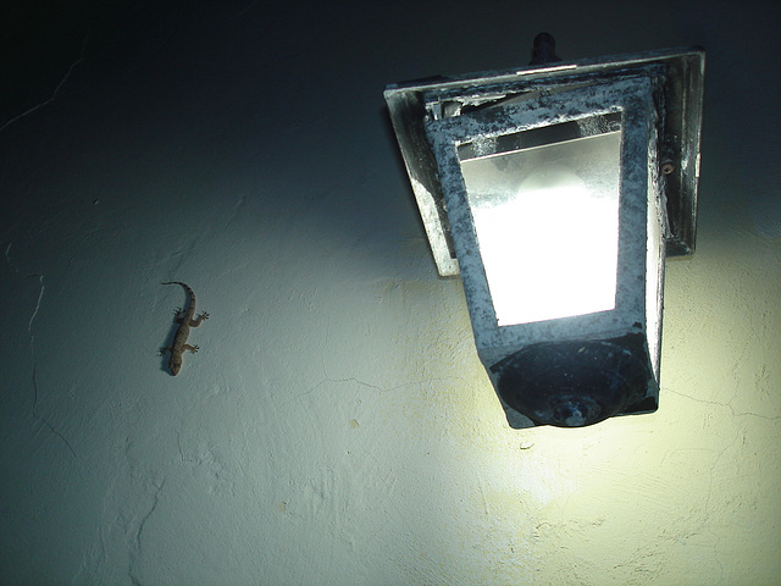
> quick check: the wall lamp or the spot at pixel (270, 105) closer to cam? Answer in a sentence.
Between the wall lamp and the spot at pixel (270, 105), the one that comes first in depth is the wall lamp.
> Quick one: depth of the lamp base (millimetres)? Answer in a sentence.
Looking through the camera, the lamp base is about 506 millimetres away.
> Next, the distance between the lamp glass panel near (548, 216) and the gecko near (183, 331). I need it in millimetres. Answer in a sentence.
distance from the lamp glass panel near (548, 216) to the gecko near (183, 331) is roughly 421 millimetres
> What depth would a depth sensor at the camera report for the gecko (millimetres)? Tell me briefly.
The gecko sits 784 millimetres from the camera.
> Find which of the spot at pixel (369, 56) and the lamp glass panel near (548, 216) lies farther from the camera. Answer in a sentence.
Between the spot at pixel (369, 56) and the lamp glass panel near (548, 216), the greater distance from the camera belongs to the spot at pixel (369, 56).
> I need the actual distance from the wall lamp near (560, 216) to the lamp base near (577, 381), not the on-screen one. I need it in millimetres. Answer in a sentence.
From the wall lamp near (560, 216) to the lamp base near (577, 381) it is 123 millimetres.
> Distance of the spot at pixel (215, 183) from the lens (millimetres)? Use a full sentence.
The distance between the camera and the spot at pixel (215, 183) comes out to 887 millimetres.
> What's the camera depth reading for the spot at pixel (209, 305) (millimetres)? Answer in a sentence.
From the lens, the spot at pixel (209, 305) is about 810 millimetres away.
